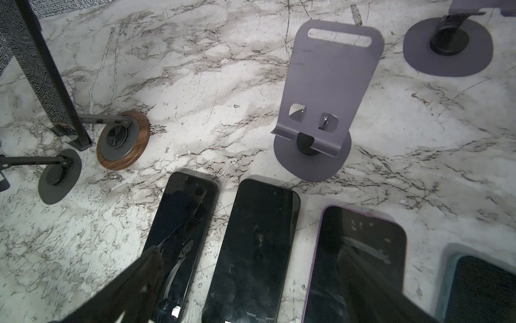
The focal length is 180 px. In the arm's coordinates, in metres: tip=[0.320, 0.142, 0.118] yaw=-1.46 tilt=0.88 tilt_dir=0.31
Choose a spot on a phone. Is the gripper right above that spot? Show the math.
Phone: at (246, 287)
Going straight down, the gripper lands at: (275, 249)
Error right in the picture ≈ -0.030 m
Error up in the picture ≈ -0.033 m
Picture right, in the arm's axes = (cos(yaw), sin(yaw)) = (cos(-1.46), sin(-1.46)) = (0.111, -0.994)
Picture up, in the arm's axes = (-sin(yaw), cos(yaw)) = (0.994, 0.111)
Move = error right × picture right + error up × picture up = -0.030 × (0.111, -0.994) + (-0.033) × (0.994, 0.111) = (-0.036, 0.026) m
Target = tip + move = (0.320, 0.142) + (-0.036, 0.026) = (0.284, 0.168) m
Length of the move = √((-0.036)² + 0.026²) = 0.044 m
Lined up (within 0.02 m)? 0.044 ≥ 0.02, so no
